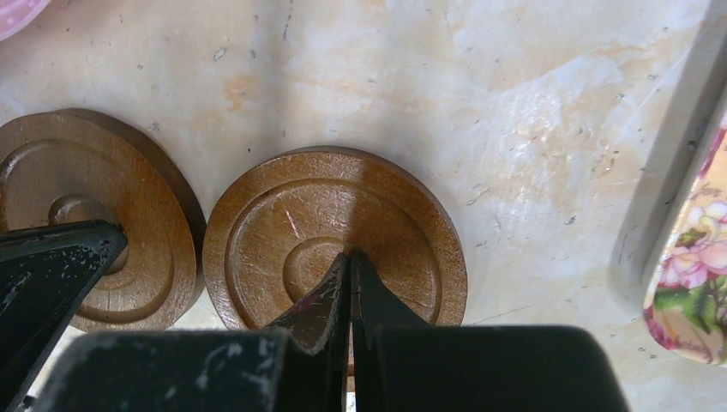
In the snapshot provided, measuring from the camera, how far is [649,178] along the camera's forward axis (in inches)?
4.90

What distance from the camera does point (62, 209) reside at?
0.16 m

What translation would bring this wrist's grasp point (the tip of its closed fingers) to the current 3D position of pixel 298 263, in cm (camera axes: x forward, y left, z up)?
(0.4, 2.3, -0.2)

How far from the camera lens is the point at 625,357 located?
14.9cm

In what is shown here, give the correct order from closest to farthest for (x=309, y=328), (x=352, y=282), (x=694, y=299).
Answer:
(x=309, y=328) → (x=352, y=282) → (x=694, y=299)

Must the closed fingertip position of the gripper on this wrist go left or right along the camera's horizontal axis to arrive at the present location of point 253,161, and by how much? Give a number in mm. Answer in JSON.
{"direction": "left", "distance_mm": 40}

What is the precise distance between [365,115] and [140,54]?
9.1 cm

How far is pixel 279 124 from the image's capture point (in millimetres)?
141

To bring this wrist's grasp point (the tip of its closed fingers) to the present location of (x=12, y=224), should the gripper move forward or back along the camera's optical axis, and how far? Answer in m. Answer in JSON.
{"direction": "forward", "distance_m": 0.022}

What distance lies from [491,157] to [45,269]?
0.551ft

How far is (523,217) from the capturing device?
13.7 centimetres

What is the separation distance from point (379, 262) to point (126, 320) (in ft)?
0.43

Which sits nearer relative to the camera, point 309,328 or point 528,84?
point 309,328

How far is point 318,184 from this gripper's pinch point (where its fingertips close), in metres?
0.03

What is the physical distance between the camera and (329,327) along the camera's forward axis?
77 mm

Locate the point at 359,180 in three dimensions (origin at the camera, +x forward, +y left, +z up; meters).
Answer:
(0.134, 0.002, 0.010)

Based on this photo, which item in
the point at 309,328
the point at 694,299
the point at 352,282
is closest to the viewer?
the point at 309,328

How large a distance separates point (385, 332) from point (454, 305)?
0.373ft

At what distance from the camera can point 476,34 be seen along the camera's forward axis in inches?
4.68

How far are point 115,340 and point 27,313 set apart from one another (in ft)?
0.47

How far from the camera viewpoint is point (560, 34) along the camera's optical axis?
0.12 m

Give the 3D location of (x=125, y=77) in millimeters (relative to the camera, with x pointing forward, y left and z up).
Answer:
(146, 95, 52)

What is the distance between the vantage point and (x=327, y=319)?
82 mm

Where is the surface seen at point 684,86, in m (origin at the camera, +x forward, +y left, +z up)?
(0.114, -0.099, 0.038)

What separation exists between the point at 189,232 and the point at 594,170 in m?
0.16

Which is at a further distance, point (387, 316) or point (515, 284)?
point (515, 284)
